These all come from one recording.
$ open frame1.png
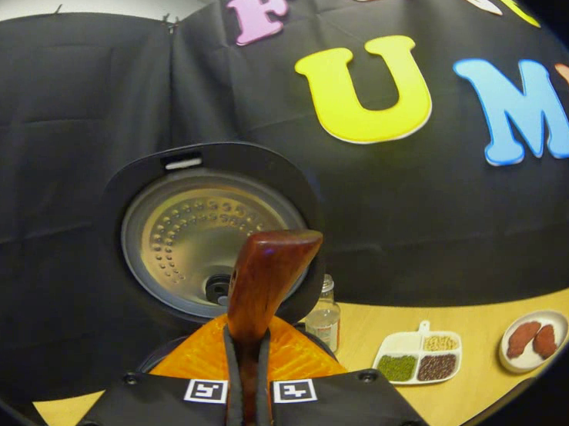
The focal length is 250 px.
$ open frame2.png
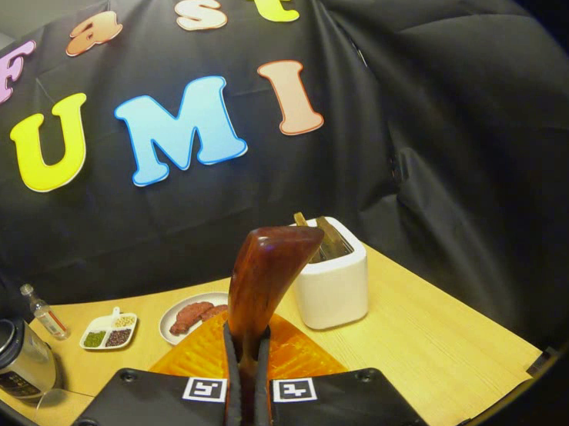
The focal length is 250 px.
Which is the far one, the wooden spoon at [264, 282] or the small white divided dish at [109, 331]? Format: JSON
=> {"value": "small white divided dish"}
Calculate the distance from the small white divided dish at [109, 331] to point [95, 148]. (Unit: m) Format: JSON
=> {"value_m": 0.621}
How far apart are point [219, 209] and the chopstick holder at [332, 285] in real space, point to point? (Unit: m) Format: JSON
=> {"value_m": 0.507}
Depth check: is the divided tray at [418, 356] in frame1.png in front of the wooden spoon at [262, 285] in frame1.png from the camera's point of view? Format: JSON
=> {"value": false}
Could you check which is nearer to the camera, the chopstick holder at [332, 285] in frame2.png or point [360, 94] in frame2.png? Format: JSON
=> {"value": "chopstick holder at [332, 285] in frame2.png"}
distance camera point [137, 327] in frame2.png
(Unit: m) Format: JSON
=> {"value_m": 0.471}
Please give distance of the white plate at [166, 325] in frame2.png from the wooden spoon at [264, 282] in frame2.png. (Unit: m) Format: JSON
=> {"value_m": 0.525}
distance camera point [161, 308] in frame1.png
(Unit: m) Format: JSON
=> {"value_m": 0.243}
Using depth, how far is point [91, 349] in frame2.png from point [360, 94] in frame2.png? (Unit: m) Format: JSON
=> {"value_m": 1.234}
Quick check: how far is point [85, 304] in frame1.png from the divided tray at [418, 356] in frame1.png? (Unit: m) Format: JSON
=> {"value_m": 0.871}
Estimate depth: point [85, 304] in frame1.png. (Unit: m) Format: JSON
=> {"value_m": 0.516}
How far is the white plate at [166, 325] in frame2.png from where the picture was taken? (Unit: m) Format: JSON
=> {"value_m": 0.461}
